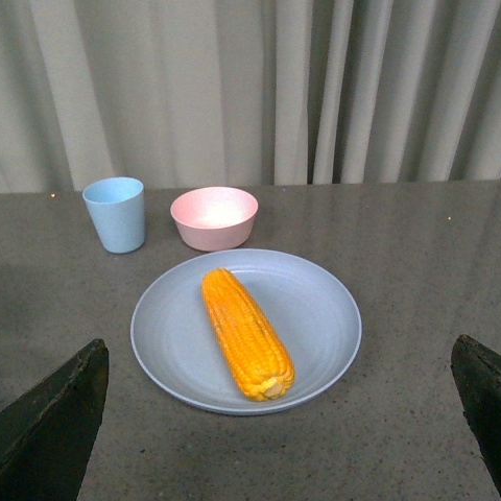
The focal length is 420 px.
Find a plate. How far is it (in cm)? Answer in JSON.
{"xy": [312, 312], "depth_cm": 44.5}
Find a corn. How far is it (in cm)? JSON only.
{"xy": [259, 360], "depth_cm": 34.5}
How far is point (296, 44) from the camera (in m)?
0.599
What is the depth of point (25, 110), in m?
0.660
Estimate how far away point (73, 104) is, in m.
0.633
